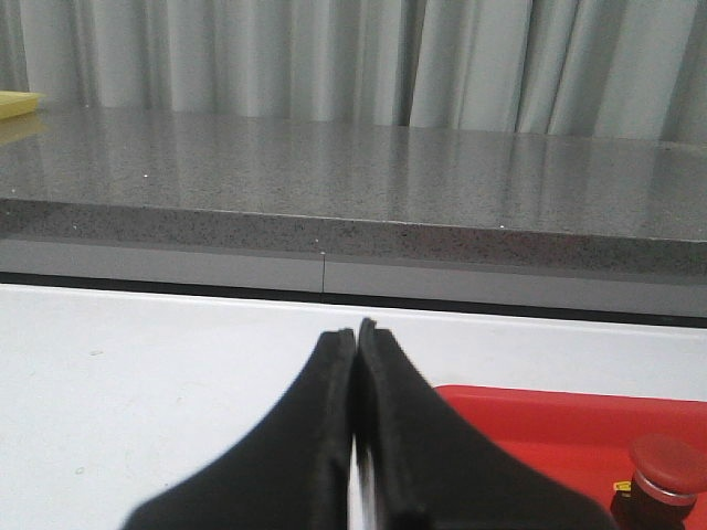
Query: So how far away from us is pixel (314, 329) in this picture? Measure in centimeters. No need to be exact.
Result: Estimated at 53 centimeters.
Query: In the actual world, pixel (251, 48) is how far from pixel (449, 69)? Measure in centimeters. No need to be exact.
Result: ~40 centimeters
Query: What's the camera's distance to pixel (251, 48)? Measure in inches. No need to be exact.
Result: Close to 43 inches.
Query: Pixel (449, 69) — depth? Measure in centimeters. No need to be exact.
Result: Close to 112 centimeters.
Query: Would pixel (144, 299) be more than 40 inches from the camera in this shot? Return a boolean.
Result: false
